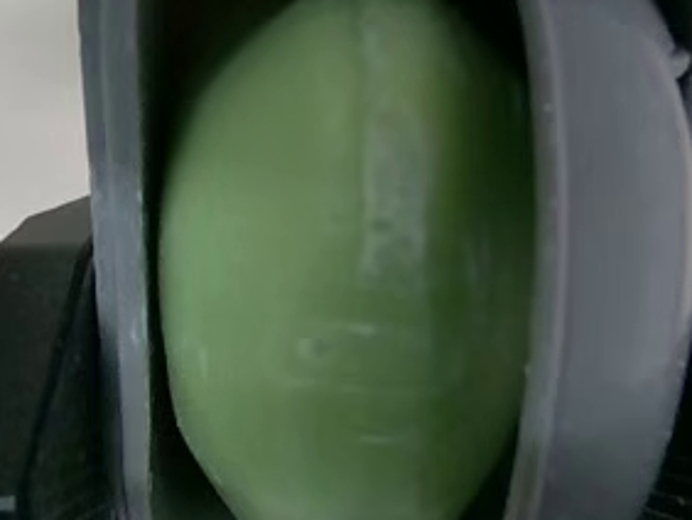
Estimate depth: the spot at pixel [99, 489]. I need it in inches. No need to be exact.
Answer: Around 3 in.
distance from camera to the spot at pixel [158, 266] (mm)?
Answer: Approximately 65 mm.
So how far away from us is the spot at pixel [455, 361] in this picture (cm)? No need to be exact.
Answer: I'd say 6 cm.
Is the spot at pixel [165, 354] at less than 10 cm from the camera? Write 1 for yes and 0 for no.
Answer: 1
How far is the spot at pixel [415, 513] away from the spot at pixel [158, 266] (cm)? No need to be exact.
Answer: Approximately 2 cm.
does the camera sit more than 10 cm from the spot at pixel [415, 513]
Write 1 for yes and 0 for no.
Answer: 0
